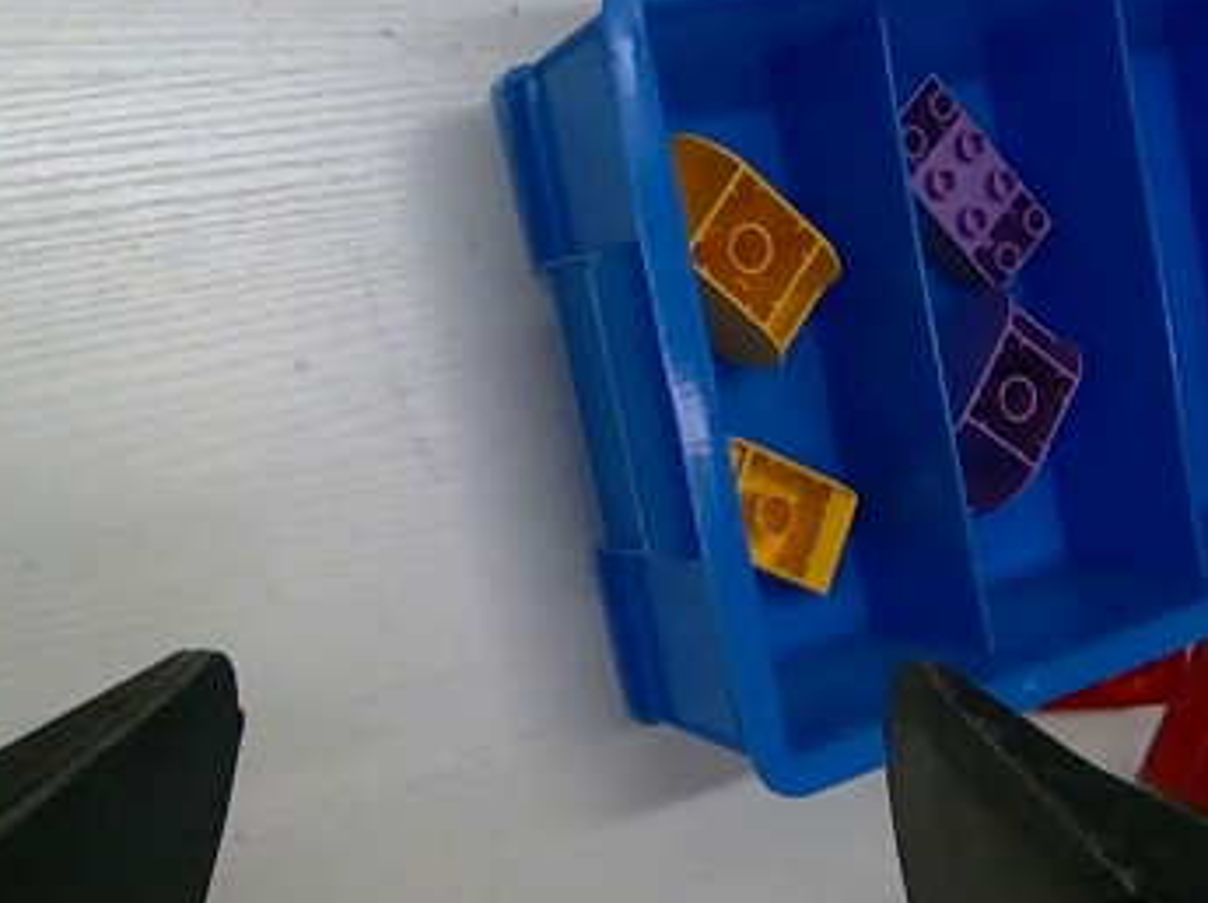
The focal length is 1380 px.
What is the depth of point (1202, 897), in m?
0.082
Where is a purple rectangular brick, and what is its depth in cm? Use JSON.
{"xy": [1017, 372], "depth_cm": 41.2}
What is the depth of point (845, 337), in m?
0.404
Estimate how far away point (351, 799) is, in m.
0.373
